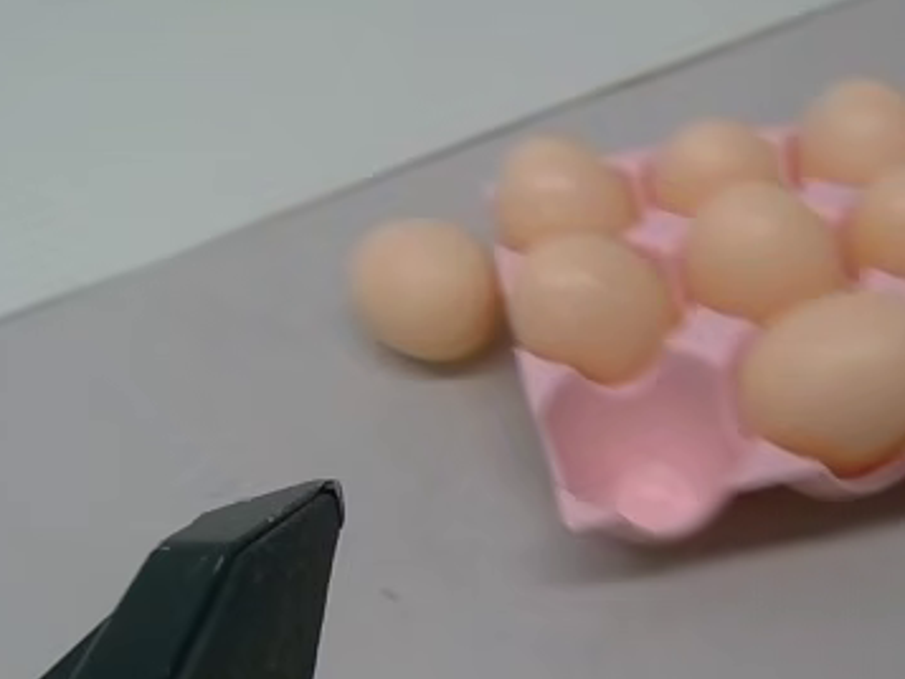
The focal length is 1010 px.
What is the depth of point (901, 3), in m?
0.430
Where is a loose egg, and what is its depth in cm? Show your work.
Pixel: (429, 292)
Edge pixels: (425, 219), (425, 361)
Span in the image = 361 - 219 = 142 px
Real span ≈ 3.9 cm
Distance from the camera = focal length · real span / span in the image = 1010 · 3.9 / 142 = 27.7 cm
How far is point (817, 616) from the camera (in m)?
0.226
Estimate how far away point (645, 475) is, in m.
0.244
